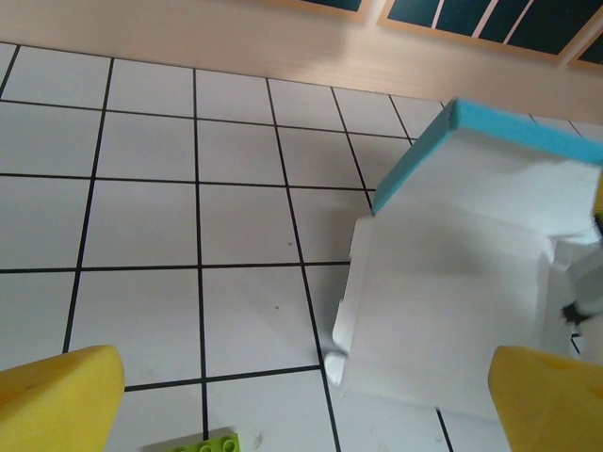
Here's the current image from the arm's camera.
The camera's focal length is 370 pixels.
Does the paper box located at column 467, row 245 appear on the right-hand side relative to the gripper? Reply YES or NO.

YES

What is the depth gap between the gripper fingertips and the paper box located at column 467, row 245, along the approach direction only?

26.1 centimetres forward.

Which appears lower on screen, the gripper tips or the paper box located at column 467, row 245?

The gripper tips.

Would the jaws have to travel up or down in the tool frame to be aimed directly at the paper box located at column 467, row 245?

Down.

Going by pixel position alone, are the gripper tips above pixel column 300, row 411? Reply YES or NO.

YES.

